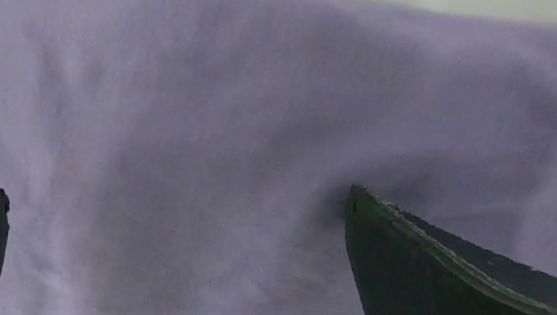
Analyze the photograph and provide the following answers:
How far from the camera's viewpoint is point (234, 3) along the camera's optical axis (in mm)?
155

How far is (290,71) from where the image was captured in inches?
6.14

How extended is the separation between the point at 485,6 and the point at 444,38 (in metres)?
0.01

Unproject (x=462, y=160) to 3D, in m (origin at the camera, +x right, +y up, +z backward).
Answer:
(0.045, 0.000, -0.155)

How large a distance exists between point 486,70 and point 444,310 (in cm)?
7.4

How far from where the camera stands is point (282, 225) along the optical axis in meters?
0.16

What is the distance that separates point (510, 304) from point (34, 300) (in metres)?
0.14

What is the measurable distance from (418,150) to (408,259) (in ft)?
0.15

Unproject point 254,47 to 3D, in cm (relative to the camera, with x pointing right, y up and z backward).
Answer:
(-0.7, 3.0, -15.6)

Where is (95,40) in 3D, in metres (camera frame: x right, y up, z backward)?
(-0.052, 0.033, -0.159)

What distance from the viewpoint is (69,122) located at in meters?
0.16

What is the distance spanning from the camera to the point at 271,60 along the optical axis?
15.6 centimetres

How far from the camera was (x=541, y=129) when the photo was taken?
153 mm

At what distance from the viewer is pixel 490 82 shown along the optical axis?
0.15 metres

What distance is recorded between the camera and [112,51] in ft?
0.52

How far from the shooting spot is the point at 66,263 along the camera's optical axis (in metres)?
0.17

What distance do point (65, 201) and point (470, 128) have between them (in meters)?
0.11

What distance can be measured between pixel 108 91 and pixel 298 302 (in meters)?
0.08
